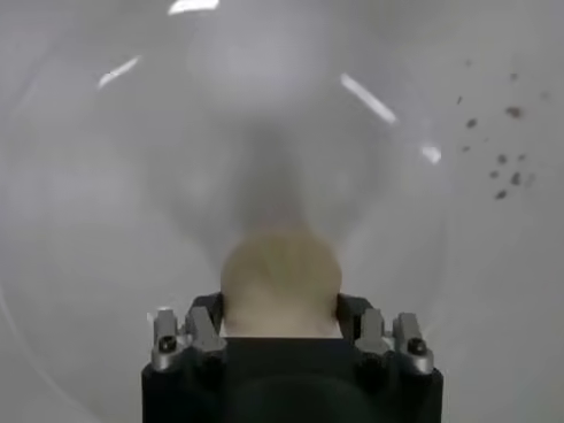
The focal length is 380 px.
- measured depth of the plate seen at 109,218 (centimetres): 26
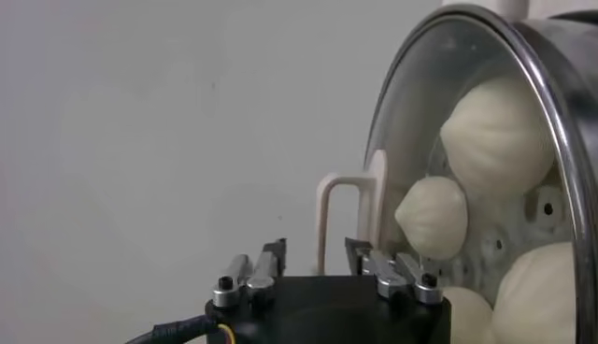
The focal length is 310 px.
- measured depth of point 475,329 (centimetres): 24
